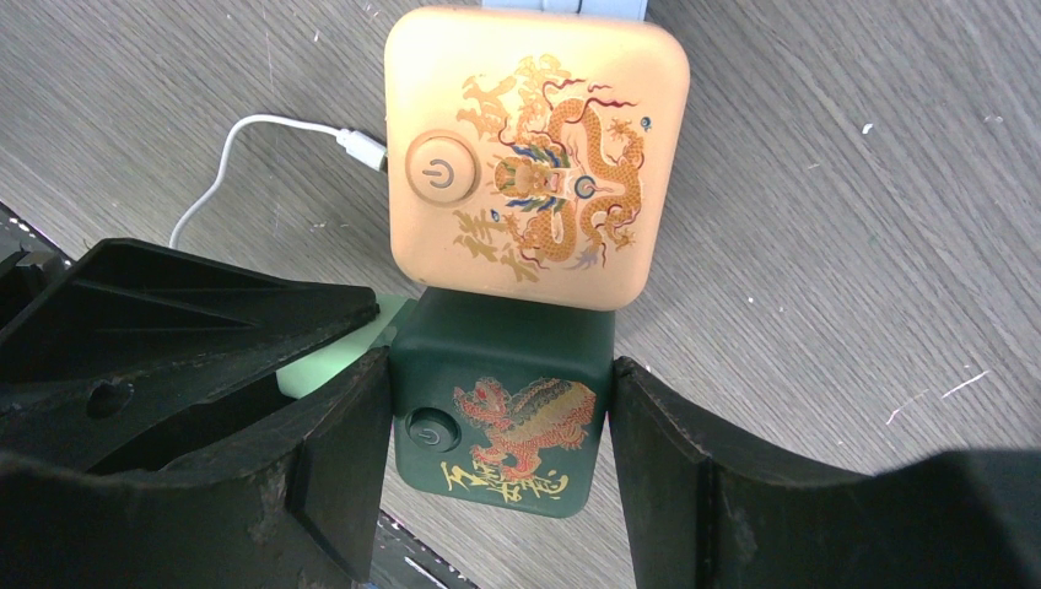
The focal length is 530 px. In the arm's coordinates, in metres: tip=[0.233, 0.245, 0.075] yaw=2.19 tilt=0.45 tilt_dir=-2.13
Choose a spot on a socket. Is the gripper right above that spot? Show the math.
Socket: pixel (516, 356)
Going straight down, the gripper lands at: (503, 365)
Error right in the image ~ 0.006 m
Error up in the image ~ 0.014 m
Image right, in the arm's axes = (cos(yaw), sin(yaw)) = (cos(2.19), sin(2.19)) = (-0.580, 0.814)
Image up, in the arm's axes = (-sin(yaw), cos(yaw)) = (-0.814, -0.580)
Move = error right * image right + error up * image up = 0.006 * (-0.580, 0.814) + 0.014 * (-0.814, -0.580) = (-0.015, -0.003) m
Goal = tip + move = (0.233, 0.245) + (-0.015, -0.003) = (0.218, 0.242) m
Length of the move = sqrt((-0.015)**2 + (-0.003)**2) = 0.015 m
Lined up (within 0.02 m)? 0.015 < 0.02, so yes
